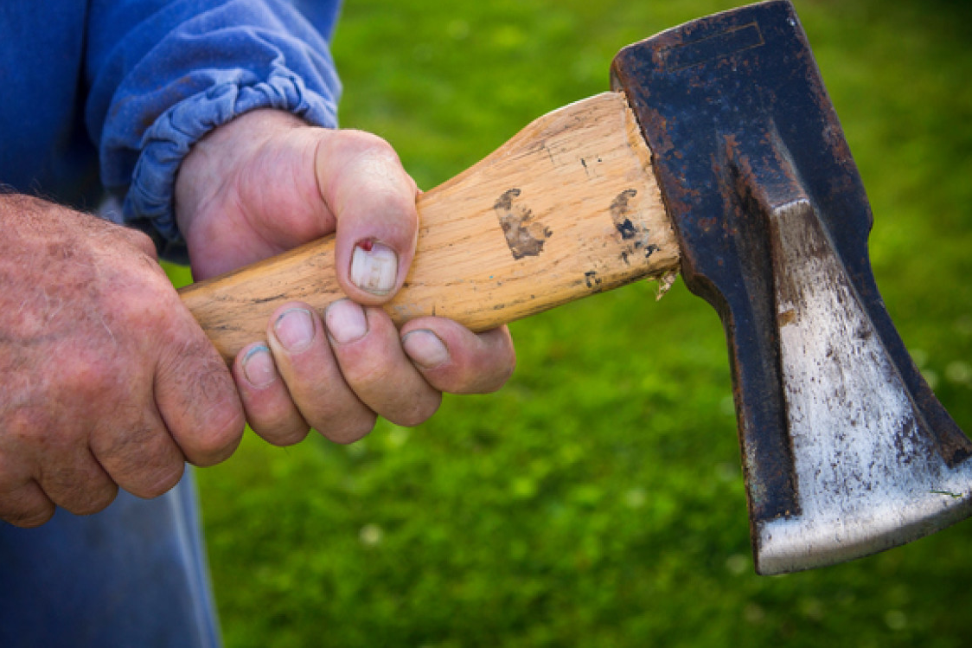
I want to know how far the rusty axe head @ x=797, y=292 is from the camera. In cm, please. 34.7 centimetres from the camera.
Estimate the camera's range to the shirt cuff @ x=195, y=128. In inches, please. Looks like 15.1 inches.
